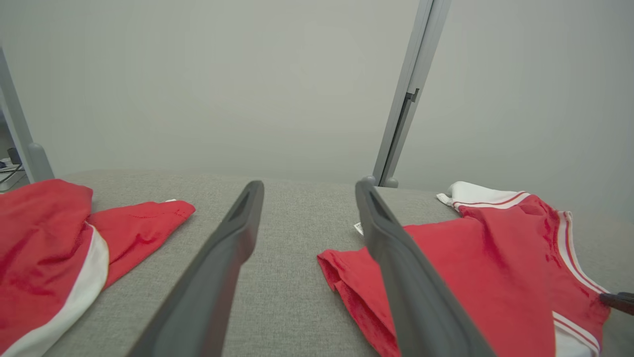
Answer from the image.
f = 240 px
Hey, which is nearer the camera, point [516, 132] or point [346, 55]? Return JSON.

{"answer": "point [346, 55]"}

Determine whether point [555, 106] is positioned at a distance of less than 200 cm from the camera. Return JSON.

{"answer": true}

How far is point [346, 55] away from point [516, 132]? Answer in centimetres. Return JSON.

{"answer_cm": 53.6}

